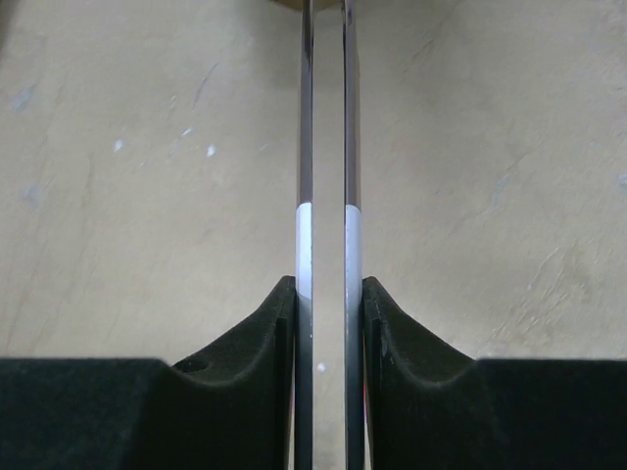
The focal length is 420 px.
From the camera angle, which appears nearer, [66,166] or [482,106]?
[482,106]

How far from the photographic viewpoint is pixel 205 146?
29.2 cm

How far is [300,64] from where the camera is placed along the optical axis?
27.0cm

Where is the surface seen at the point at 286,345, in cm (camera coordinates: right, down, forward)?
(-0.6, 2.7, 10.2)

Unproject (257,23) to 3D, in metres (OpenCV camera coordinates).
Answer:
(-0.036, -0.137, 0.277)

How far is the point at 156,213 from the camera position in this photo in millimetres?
305

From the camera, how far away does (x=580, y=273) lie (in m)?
0.24

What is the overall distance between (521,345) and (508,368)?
257 millimetres

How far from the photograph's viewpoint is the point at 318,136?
0.891 ft

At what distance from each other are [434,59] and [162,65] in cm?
18.1

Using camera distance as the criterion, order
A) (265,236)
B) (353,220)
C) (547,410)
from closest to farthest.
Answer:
(547,410), (353,220), (265,236)

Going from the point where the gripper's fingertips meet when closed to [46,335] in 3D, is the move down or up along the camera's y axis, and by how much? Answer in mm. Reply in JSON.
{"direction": "down", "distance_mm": 61}

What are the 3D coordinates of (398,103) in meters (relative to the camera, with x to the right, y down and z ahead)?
(0.053, -0.082, 0.261)

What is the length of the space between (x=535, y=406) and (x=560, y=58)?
0.27 meters

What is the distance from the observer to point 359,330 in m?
0.13

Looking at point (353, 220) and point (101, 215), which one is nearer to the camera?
point (353, 220)

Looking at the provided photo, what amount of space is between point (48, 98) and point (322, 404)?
0.30 m

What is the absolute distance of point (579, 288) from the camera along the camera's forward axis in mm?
246

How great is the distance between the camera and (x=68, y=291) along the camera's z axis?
0.33 m

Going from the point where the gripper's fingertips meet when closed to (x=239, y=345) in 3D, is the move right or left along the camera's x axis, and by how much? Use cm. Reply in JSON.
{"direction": "left", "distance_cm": 2.1}

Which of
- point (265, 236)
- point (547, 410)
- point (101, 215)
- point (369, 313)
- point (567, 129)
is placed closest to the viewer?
point (547, 410)

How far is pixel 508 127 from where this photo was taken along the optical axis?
24.7cm

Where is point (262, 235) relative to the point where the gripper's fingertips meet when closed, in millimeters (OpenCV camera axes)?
(-41, -17, 139)

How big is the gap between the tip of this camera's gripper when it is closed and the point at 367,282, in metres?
0.02

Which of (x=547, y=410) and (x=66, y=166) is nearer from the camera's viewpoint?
(x=547, y=410)

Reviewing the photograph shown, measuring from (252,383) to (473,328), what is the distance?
0.758 ft

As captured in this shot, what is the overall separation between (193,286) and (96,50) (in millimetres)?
179
